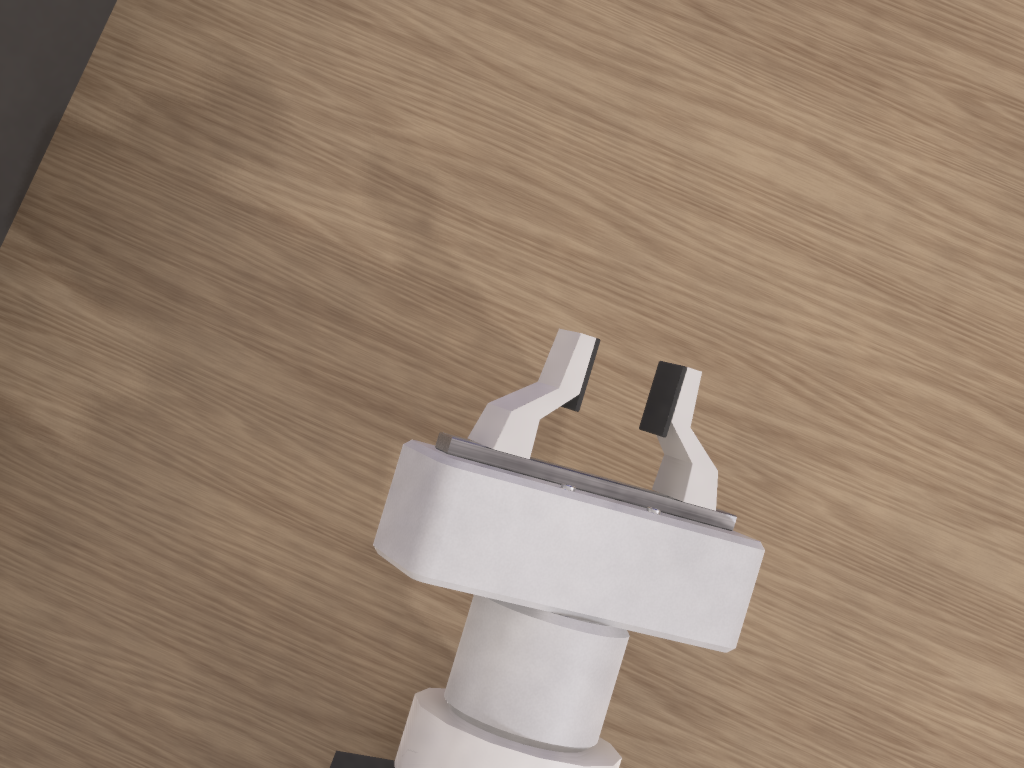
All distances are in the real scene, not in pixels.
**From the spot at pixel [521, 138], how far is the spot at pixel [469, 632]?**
21.9 cm

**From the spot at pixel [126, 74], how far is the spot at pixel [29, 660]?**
24.5 cm

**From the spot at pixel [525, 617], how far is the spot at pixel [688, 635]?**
6.1 cm

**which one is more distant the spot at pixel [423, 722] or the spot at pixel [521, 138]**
the spot at pixel [521, 138]

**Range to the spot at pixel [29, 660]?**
61.5 cm

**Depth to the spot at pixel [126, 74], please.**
63.3 cm

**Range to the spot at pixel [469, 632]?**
51.9 cm

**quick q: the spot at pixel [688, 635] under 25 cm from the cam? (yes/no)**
no

